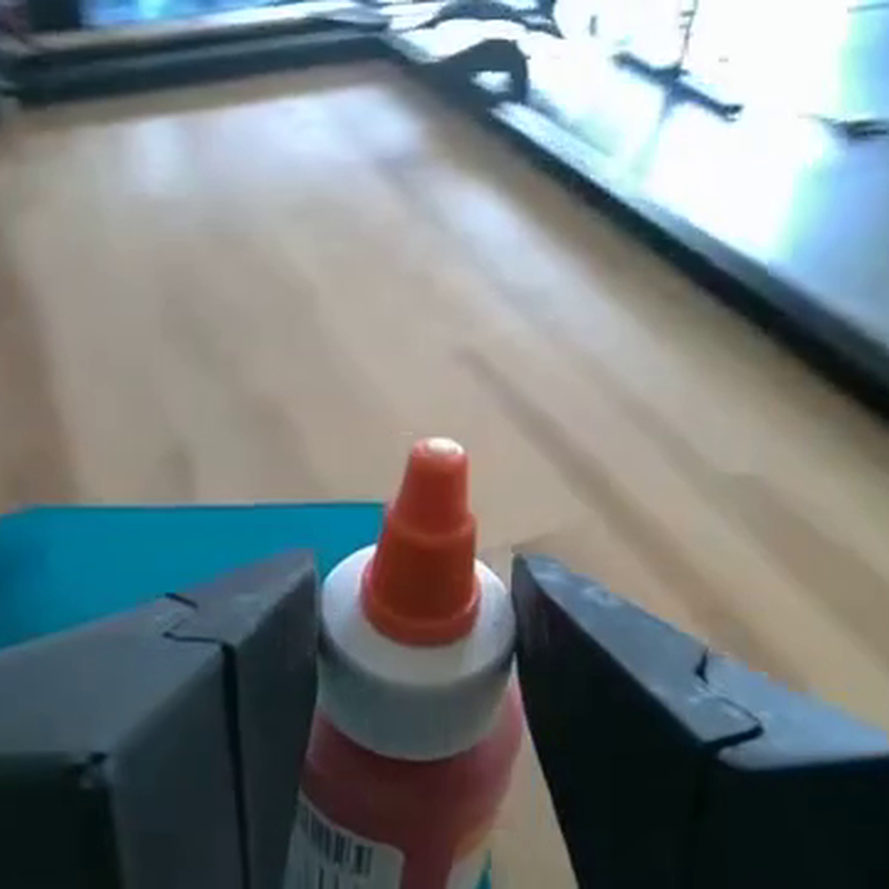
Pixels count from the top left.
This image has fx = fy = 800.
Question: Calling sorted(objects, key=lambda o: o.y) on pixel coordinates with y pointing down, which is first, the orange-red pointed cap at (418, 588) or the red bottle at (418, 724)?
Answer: the orange-red pointed cap

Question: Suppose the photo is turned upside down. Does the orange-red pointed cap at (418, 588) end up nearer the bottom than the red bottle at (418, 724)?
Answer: yes

